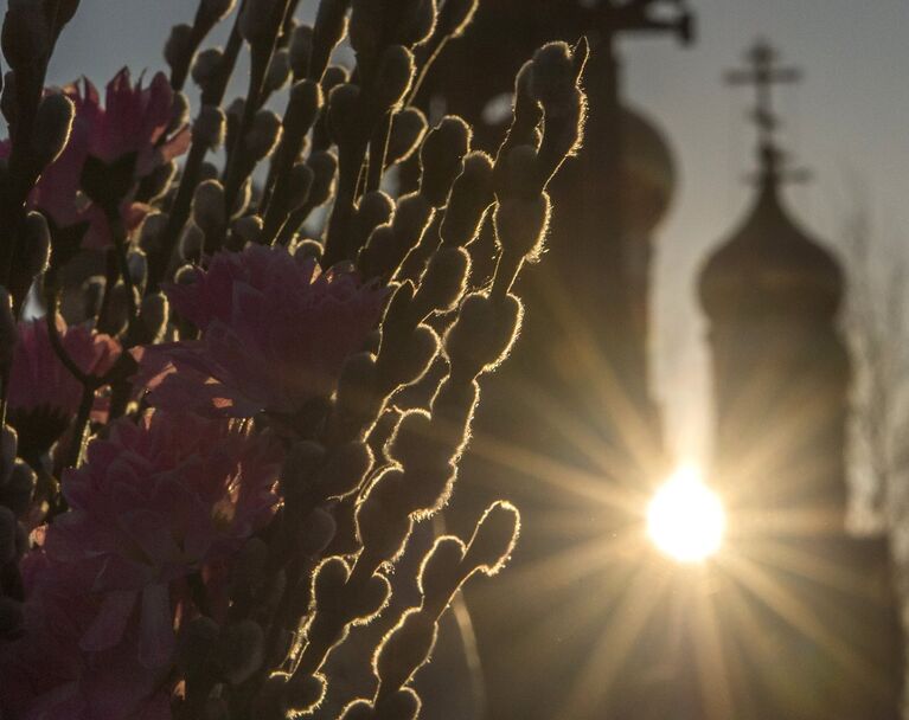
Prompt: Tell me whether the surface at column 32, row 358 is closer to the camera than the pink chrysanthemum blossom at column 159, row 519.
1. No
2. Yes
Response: 1

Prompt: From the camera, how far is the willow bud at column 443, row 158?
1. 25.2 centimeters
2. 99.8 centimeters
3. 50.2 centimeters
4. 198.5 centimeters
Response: 3

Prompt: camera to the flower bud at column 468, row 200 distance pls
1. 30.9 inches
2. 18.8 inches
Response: 2

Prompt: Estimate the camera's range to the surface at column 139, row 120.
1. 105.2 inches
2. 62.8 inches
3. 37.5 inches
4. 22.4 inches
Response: 4

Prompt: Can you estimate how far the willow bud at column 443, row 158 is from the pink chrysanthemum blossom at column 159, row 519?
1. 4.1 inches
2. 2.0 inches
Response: 1

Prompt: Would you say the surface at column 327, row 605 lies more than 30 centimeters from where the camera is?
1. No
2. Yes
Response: 2

